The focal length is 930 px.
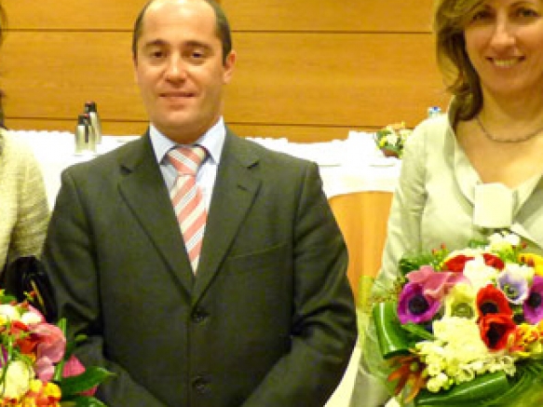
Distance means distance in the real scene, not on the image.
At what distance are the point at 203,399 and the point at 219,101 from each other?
605mm

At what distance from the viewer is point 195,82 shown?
1883 millimetres

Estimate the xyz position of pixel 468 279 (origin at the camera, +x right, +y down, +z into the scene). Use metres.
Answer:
(0.32, 0.12, 1.48)

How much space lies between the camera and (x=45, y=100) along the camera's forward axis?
28.4ft

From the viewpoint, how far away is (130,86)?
8350mm

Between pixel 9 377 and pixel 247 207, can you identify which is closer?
pixel 9 377

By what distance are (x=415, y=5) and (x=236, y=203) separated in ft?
19.9

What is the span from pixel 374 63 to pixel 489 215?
621 cm

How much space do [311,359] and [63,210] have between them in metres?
0.59

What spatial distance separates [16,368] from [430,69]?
6.47 metres

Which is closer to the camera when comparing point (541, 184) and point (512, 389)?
point (512, 389)

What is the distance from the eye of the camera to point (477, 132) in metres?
1.86

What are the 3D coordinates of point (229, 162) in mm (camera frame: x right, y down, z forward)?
(-86, -86, 1951)

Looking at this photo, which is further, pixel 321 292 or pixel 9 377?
pixel 321 292

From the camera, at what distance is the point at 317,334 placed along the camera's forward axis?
1.89 metres

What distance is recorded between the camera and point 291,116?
805 centimetres

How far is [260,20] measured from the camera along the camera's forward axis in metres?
8.02

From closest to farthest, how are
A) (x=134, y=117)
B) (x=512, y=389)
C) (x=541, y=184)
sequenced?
(x=512, y=389) < (x=541, y=184) < (x=134, y=117)

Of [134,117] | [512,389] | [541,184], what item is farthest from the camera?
[134,117]

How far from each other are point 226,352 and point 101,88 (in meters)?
6.89

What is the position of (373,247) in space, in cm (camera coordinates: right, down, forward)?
(57, 24, 512)

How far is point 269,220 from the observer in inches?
75.2

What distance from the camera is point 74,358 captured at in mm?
1769
